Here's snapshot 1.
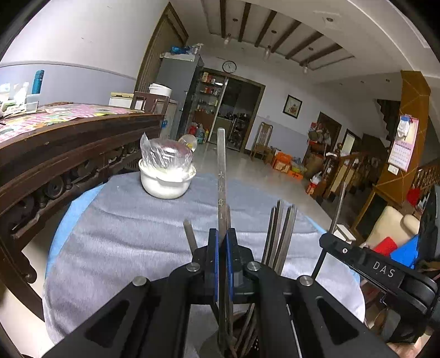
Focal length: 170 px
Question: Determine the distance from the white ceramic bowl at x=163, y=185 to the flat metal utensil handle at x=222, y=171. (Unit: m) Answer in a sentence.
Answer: The estimated distance from the flat metal utensil handle at x=222, y=171 to the white ceramic bowl at x=163, y=185 is 0.36 m.

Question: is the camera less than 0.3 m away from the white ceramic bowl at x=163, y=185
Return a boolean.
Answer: false

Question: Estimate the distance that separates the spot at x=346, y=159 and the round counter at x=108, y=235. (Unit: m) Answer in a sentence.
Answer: The distance from the spot at x=346, y=159 to the round counter at x=108, y=235 is 3.44 m.

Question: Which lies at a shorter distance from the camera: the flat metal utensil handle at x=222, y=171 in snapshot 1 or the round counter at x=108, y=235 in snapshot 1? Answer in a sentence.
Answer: Comparing the flat metal utensil handle at x=222, y=171 in snapshot 1 with the round counter at x=108, y=235 in snapshot 1, the nearer to the camera is the flat metal utensil handle.

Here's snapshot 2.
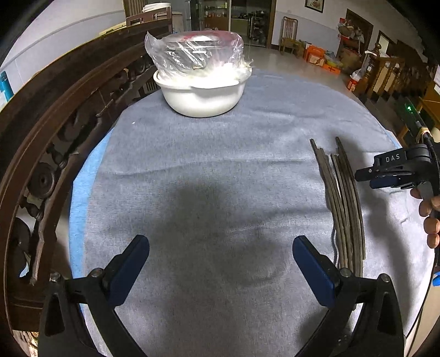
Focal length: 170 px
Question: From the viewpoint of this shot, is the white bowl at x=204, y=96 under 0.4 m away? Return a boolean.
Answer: true

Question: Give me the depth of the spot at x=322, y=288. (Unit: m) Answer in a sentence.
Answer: The distance between the camera and the spot at x=322, y=288 comes out to 0.06 m.

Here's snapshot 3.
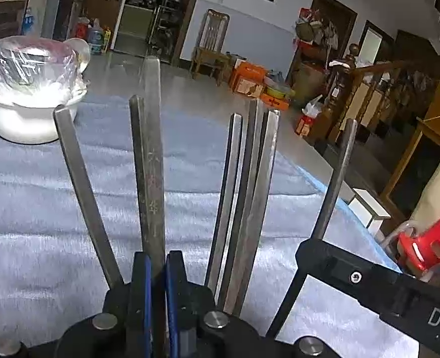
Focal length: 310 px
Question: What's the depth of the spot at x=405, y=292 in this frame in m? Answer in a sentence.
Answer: The camera is separated from the spot at x=405, y=292 by 0.09 m.

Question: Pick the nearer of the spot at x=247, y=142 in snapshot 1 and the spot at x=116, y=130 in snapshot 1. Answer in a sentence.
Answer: In the comparison between the spot at x=247, y=142 in snapshot 1 and the spot at x=116, y=130 in snapshot 1, the closer to the camera is the spot at x=116, y=130 in snapshot 1.

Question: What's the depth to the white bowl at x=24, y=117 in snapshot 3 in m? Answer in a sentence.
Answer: From where the picture was taken, the white bowl at x=24, y=117 in snapshot 3 is about 0.37 m away.

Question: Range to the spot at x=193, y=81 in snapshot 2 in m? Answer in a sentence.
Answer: The spot at x=193, y=81 in snapshot 2 appears at a camera distance of 0.22 m.

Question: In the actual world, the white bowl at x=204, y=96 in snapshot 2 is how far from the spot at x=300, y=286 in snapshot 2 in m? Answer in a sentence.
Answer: The vector from the white bowl at x=204, y=96 in snapshot 2 to the spot at x=300, y=286 in snapshot 2 has a length of 0.32 m.

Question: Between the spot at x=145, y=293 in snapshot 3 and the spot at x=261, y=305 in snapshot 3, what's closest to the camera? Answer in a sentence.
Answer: Between the spot at x=145, y=293 in snapshot 3 and the spot at x=261, y=305 in snapshot 3, the one closer to the camera is the spot at x=145, y=293 in snapshot 3.

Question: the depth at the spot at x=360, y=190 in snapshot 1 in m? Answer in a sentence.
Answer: The spot at x=360, y=190 in snapshot 1 lies at roughly 2.50 m from the camera.

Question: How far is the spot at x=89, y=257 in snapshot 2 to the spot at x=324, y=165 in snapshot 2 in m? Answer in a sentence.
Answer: Between the spot at x=89, y=257 in snapshot 2 and the spot at x=324, y=165 in snapshot 2, the distance is 0.39 m.

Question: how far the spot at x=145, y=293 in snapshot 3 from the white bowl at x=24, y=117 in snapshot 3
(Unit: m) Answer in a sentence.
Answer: Between the spot at x=145, y=293 in snapshot 3 and the white bowl at x=24, y=117 in snapshot 3, the distance is 0.40 m.

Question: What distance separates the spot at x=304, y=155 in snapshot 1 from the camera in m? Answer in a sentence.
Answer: Seen from the camera, the spot at x=304, y=155 in snapshot 1 lies at a depth of 4.58 m.

